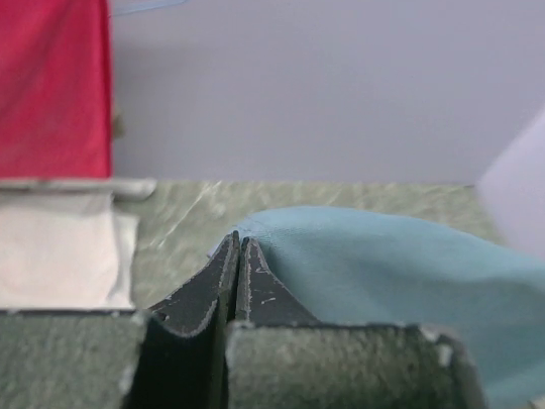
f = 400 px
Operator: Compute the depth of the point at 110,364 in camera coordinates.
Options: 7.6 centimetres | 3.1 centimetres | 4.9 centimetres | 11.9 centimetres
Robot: 3.1 centimetres
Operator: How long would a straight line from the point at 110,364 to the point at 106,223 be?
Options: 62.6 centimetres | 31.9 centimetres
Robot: 62.6 centimetres
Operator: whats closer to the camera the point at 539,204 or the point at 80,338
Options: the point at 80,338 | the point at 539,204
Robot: the point at 80,338
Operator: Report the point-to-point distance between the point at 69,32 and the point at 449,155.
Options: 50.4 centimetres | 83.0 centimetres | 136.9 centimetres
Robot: 83.0 centimetres
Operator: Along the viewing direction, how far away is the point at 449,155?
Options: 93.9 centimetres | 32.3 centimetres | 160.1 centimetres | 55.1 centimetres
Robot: 93.9 centimetres
